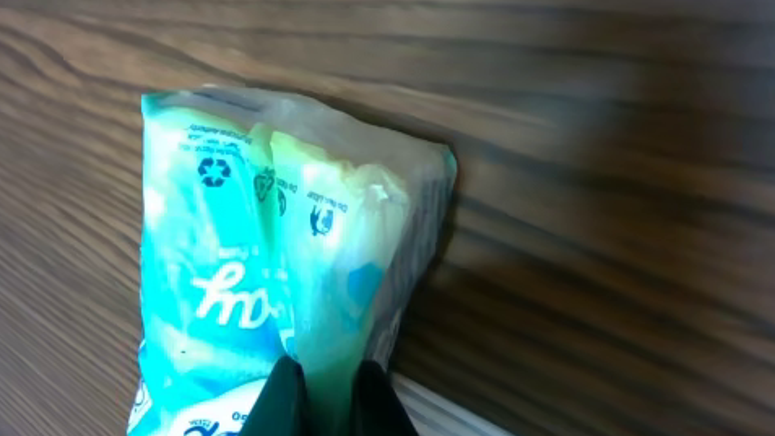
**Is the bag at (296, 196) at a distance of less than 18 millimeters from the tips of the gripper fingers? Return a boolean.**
false

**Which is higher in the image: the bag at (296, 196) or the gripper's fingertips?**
the bag at (296, 196)

